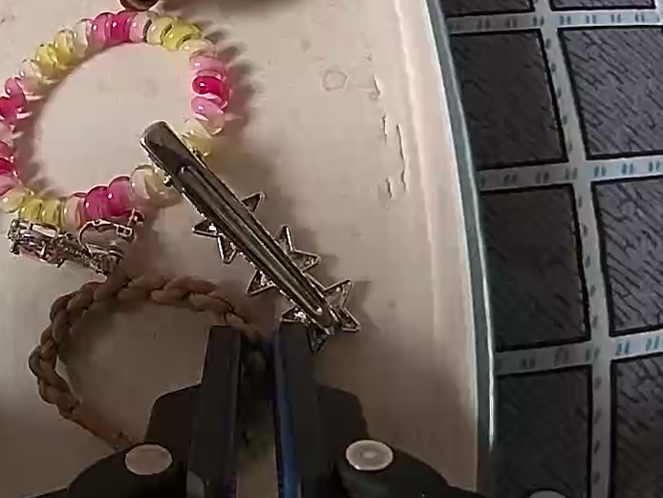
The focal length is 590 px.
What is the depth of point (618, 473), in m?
0.105
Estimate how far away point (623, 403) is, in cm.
10.9
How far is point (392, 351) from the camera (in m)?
0.125
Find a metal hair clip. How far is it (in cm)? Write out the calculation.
Position in the image: (230, 223)
Endpoints: (142, 139), (348, 332)
Size in the image = sqrt((348 - 142)^2 + (332 - 139)^2) = 282 px
Physical size ≈ 6.4 cm
Distance from the camera = focal length * physical size / size in the image = 590 * 6.4 / 282 = 13.4 cm
